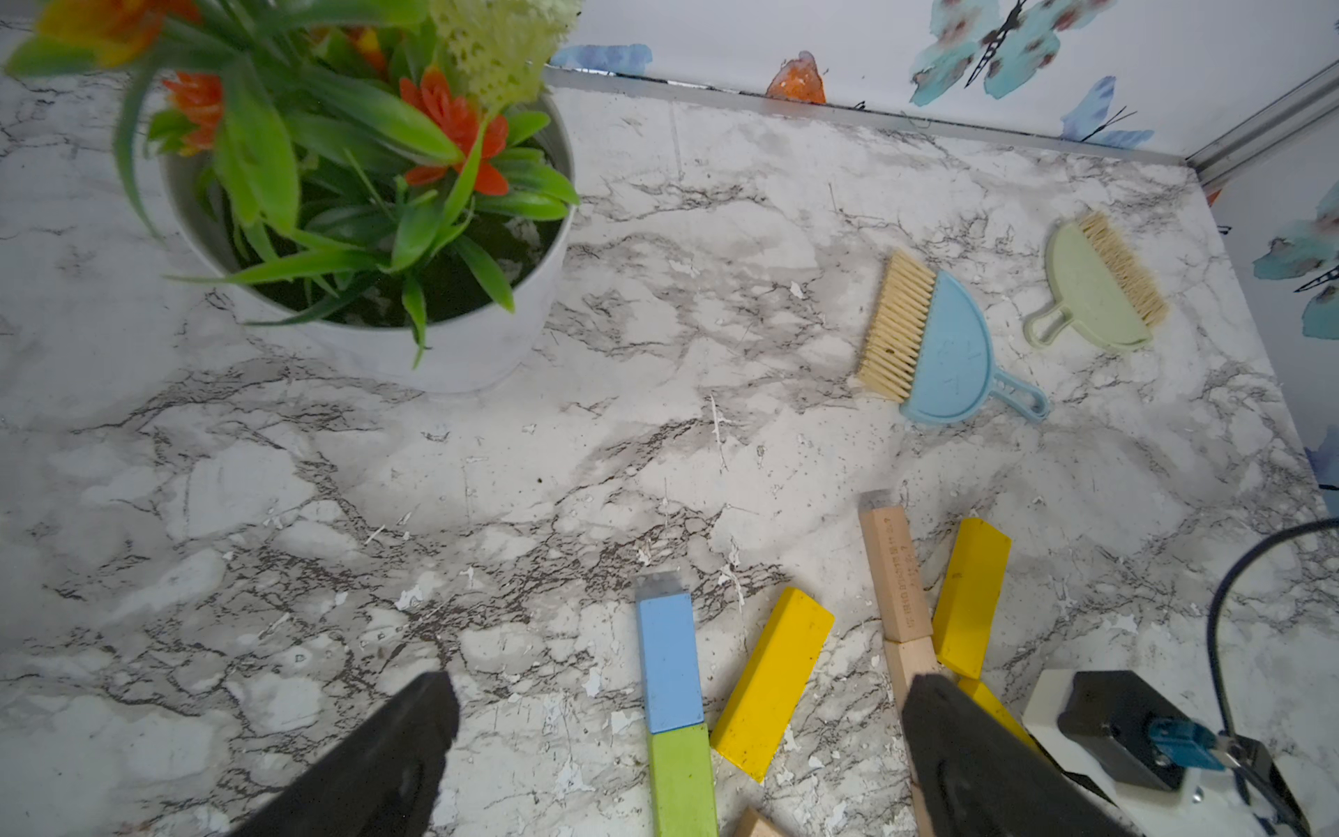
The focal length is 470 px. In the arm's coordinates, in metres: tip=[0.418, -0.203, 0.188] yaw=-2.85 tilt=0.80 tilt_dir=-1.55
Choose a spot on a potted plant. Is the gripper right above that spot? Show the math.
Potted plant: at (362, 254)
Spot straight below the gripper: (591, 623)
Error right in the picture ≈ -0.082 m
Error up in the picture ≈ 0.100 m
Picture right, in the arm's axes = (cos(yaw), sin(yaw)) = (cos(-2.85), sin(-2.85)) = (-0.958, -0.287)
Picture up, in the arm's axes = (-sin(yaw), cos(yaw)) = (0.287, -0.958)
Move = error right × picture right + error up × picture up = -0.082 × (-0.958, -0.287) + 0.100 × (0.287, -0.958) = (0.107, -0.072) m
New position = tip + move = (0.418, -0.203) + (0.107, -0.072) = (0.525, -0.275) m
Length of the move = √(0.107² + (-0.072)²) = 0.129 m
Lined up (within 0.02 m)? 0.129 ≥ 0.02, so no
